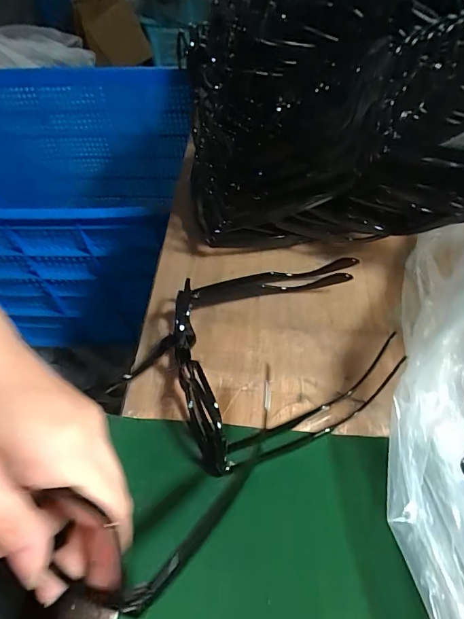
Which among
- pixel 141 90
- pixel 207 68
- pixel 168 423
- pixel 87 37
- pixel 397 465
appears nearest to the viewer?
pixel 397 465

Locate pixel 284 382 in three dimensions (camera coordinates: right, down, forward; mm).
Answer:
(41, 58, 320)

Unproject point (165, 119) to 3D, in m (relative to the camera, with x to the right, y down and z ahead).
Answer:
(-0.143, -0.408, 0.849)

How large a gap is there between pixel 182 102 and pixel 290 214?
592 millimetres

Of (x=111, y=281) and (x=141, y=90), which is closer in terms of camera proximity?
(x=111, y=281)

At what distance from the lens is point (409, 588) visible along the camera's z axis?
0.765 ft

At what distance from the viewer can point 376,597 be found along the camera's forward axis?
233 millimetres

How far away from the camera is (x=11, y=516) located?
0.549ft

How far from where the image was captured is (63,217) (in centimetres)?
56.0

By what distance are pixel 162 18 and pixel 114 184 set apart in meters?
0.96

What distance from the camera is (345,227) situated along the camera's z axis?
0.36m

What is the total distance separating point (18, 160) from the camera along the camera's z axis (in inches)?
37.51

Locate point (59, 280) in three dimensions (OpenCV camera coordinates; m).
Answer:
(-0.290, -0.048, 0.675)

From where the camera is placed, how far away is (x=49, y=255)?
0.63m

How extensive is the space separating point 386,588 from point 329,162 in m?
0.29

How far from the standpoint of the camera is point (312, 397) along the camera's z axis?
0.31 meters

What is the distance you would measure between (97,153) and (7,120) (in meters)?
0.20

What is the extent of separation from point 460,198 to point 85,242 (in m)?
0.50

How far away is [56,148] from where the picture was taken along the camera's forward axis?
0.93m

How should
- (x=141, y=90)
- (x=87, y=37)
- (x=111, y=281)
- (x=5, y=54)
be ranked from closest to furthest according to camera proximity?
(x=111, y=281), (x=141, y=90), (x=5, y=54), (x=87, y=37)

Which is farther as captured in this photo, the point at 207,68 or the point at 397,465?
the point at 207,68

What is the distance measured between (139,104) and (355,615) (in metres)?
0.89

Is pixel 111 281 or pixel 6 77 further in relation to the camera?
pixel 6 77
